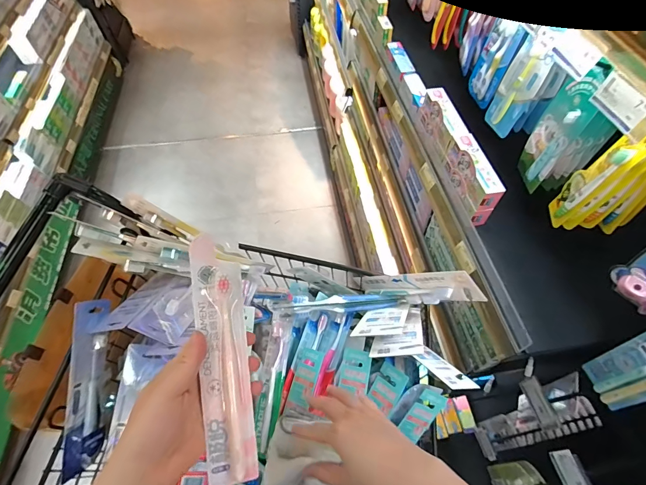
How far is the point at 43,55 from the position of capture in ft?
6.298

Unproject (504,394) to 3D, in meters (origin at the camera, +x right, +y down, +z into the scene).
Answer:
(0.486, 0.408, 0.934)

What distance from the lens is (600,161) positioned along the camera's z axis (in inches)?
18.86

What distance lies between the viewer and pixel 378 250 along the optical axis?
4.236 feet

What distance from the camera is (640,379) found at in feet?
1.631

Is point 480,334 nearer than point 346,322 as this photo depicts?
No

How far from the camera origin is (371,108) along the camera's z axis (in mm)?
1246

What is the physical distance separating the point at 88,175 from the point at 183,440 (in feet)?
7.885

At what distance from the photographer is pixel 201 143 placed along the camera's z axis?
236.7 cm

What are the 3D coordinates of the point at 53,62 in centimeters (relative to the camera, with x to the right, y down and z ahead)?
(-152.3, -102.2, 197.6)

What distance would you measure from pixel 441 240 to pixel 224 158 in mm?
1837

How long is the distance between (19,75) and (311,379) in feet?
7.048

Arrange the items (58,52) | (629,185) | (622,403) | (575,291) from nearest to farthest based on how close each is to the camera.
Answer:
(629,185) < (622,403) < (575,291) < (58,52)

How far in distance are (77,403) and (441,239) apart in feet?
2.385

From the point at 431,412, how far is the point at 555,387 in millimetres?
373

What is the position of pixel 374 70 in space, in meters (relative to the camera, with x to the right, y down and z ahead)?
(0.175, -0.591, 1.197)

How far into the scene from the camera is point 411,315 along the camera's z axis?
1.928ft

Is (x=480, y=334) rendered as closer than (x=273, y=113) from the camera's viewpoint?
Yes

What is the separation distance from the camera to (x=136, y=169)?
218.4 cm

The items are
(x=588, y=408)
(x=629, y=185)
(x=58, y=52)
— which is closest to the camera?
(x=629, y=185)

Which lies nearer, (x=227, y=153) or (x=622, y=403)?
(x=622, y=403)

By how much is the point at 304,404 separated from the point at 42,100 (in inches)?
84.65

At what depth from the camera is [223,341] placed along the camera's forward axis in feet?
1.051
